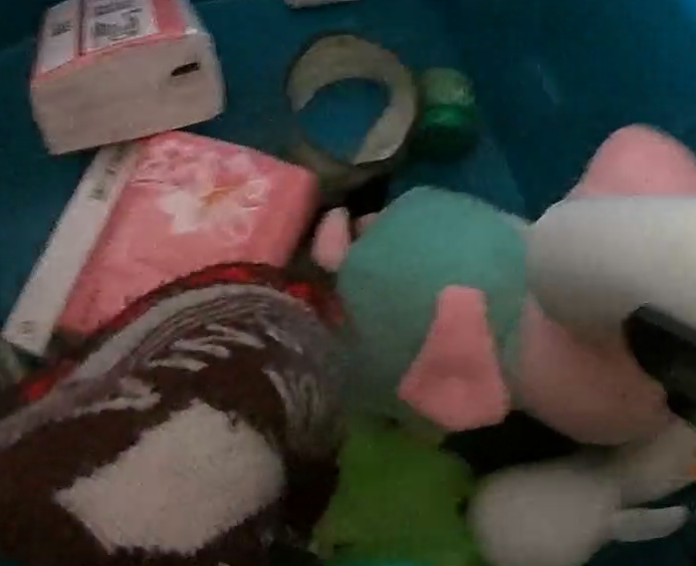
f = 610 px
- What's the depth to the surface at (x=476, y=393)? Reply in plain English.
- Approximately 23.3cm.
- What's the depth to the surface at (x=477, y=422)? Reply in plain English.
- Approximately 23.8cm.
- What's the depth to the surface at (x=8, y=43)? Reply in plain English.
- Approximately 30.8cm.
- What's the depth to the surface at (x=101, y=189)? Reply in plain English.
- Approximately 26.6cm.
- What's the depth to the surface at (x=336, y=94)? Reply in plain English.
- Approximately 33.5cm.
